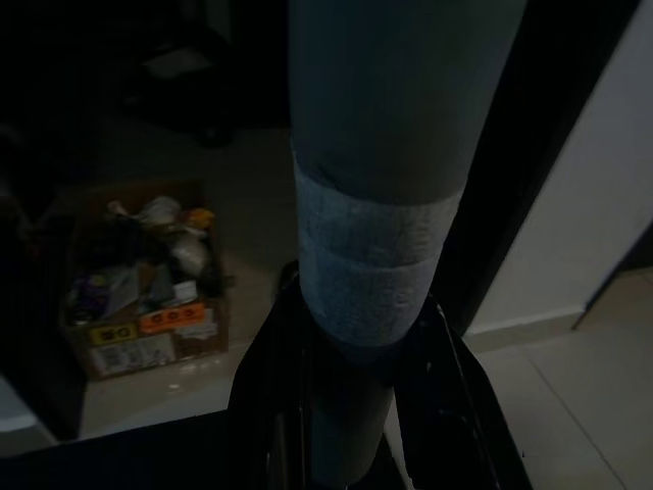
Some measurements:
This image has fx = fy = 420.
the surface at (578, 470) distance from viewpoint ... 815 mm
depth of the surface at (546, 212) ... 725 mm
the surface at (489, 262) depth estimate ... 773 mm
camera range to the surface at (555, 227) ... 759 mm
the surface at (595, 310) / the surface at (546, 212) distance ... 554 mm
